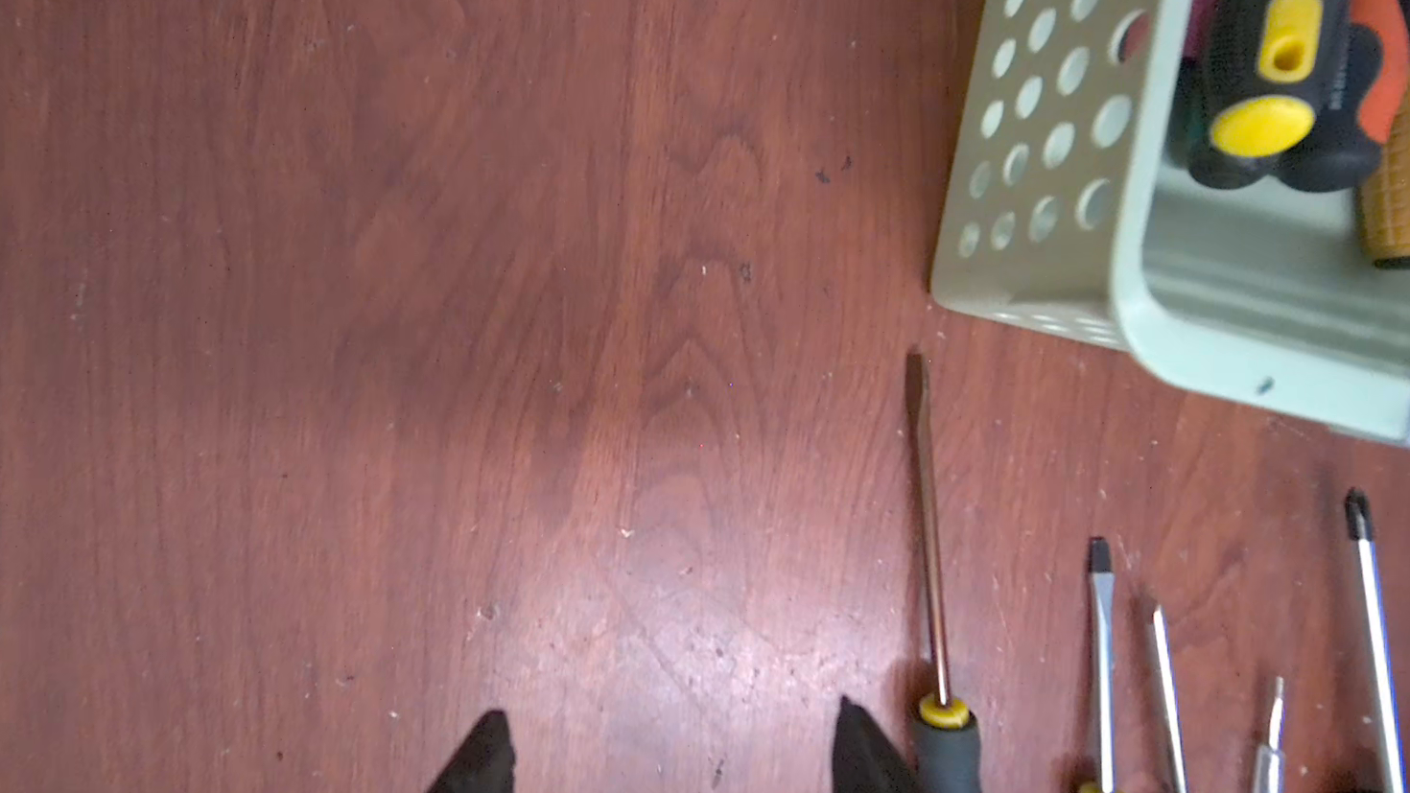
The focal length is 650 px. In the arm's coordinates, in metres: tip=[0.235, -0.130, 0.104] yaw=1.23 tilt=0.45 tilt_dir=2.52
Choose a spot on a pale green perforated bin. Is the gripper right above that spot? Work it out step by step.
Pale green perforated bin: pixel (1328, 320)
Spot straight below the gripper: (639, 531)
Offset right in the picture ≈ 0.221 m
Offset up in the picture ≈ 0.057 m
Picture right, in the arm's axes = (cos(yaw), sin(yaw)) = (cos(1.23), sin(1.23)) = (0.334, 0.942)
Picture up, in the arm's axes = (-sin(yaw), cos(yaw)) = (-0.942, 0.334)
Move = offset right × picture right + offset up × picture up = 0.221 × (0.334, 0.942) + 0.057 × (-0.942, 0.334) = (0.020, 0.227) m
Target = tip + move = (0.235, -0.130) + (0.020, 0.227) = (0.255, 0.097) m
Distance to move = √(0.020² + 0.227²) = 0.228 m
Lined up (within 0.02 m)? 0.228 ≥ 0.02, so no
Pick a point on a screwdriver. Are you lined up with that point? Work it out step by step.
Screwdriver: pixel (945, 728)
Spot straight below the gripper: (639, 531)
Offset right in the picture ≈ 0.090 m
Offset up in the picture ≈ -0.056 m
Picture right, in the arm's axes = (cos(yaw), sin(yaw)) = (cos(1.23), sin(1.23)) = (0.334, 0.942)
Picture up, in the arm's axes = (-sin(yaw), cos(yaw)) = (-0.942, 0.334)
Move = offset right × picture right + offset up × picture up = 0.090 × (0.334, 0.942) + (-0.056) × (-0.942, 0.334) = (0.083, 0.066) m
Target = tip + move = (0.235, -0.130) + (0.083, 0.066) = (0.318, -0.064) m
Distance to move = √(0.083² + 0.066²) = 0.106 m
Lined up (within 0.02 m)? 0.106 ≥ 0.02, so no
